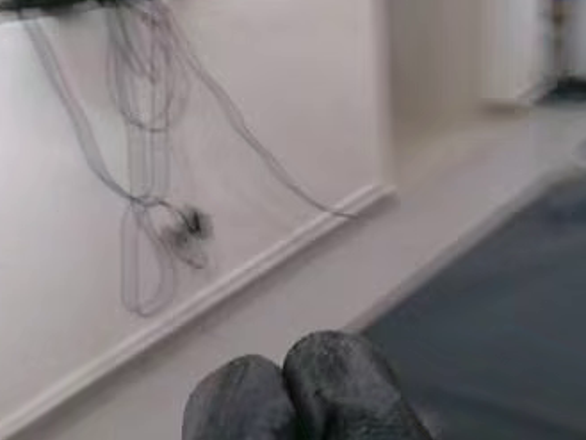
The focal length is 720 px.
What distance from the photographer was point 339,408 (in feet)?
0.25

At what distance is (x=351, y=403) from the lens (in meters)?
0.08

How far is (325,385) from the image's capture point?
83 mm

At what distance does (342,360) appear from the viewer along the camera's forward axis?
3.46 inches

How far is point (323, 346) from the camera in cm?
9.3
